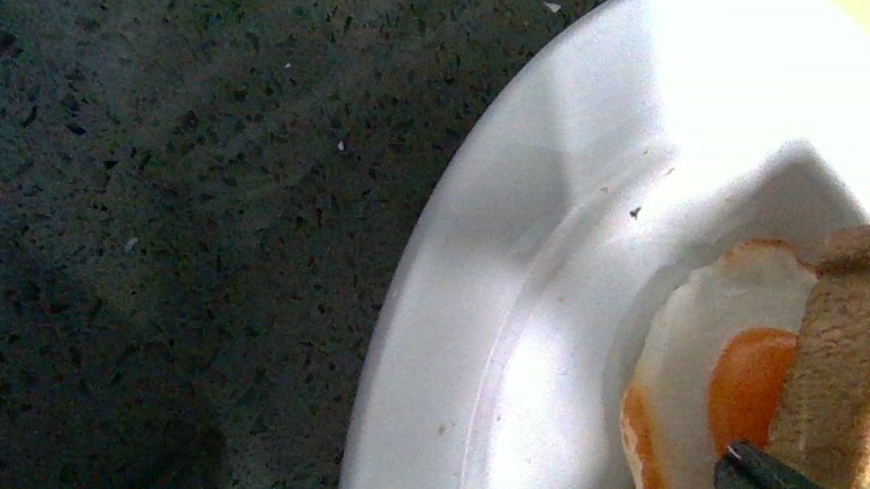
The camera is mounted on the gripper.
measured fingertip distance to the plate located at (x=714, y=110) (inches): 4
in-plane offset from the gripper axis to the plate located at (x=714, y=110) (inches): right: 2, then up: 2
